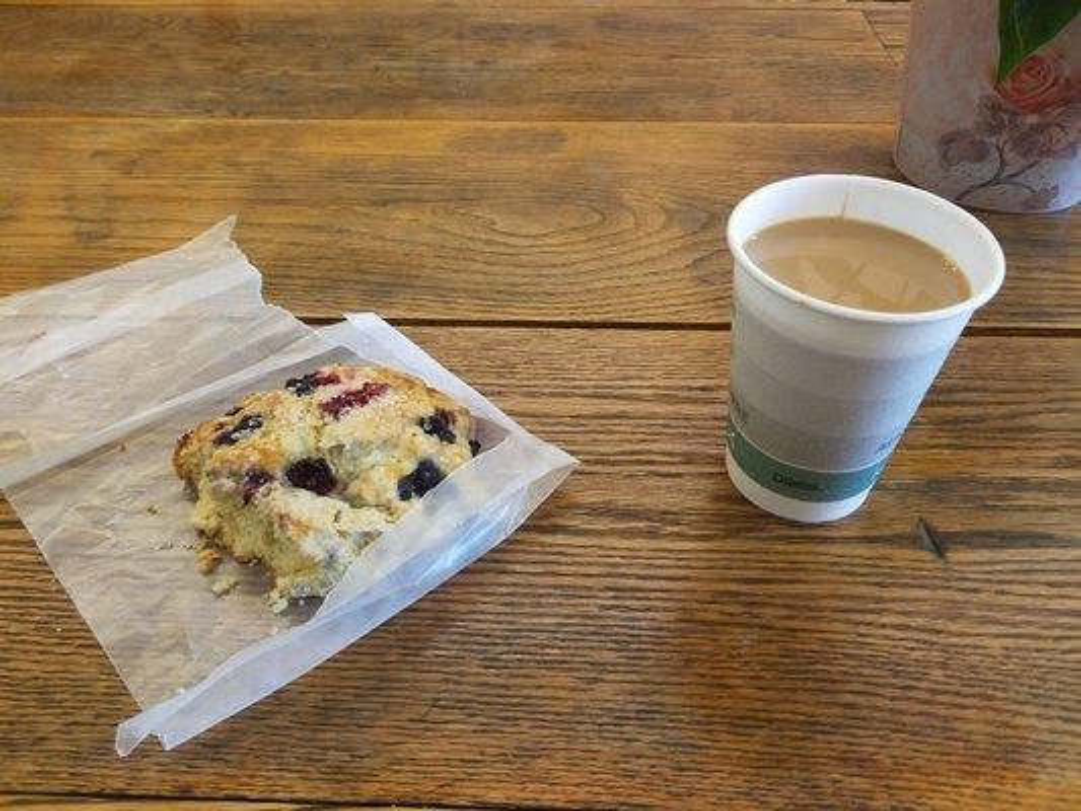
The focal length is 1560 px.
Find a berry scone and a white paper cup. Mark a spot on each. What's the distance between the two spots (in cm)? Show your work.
Berry scone: at (319, 471), depth ≈ 56.7 cm
White paper cup: at (836, 349), depth ≈ 51.8 cm
Offset across the image ≈ 18.4 cm
Depth offset = 56.7 − 51.8 = 4.9 cm
Distance = √(offset across the image² + depth offset²) = √(18.4² + 4.9²) = 19.0 cm
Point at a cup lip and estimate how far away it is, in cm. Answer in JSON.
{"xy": [852, 311], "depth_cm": 50.6}
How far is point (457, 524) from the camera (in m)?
0.559
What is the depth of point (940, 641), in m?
0.538
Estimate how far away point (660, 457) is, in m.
0.606
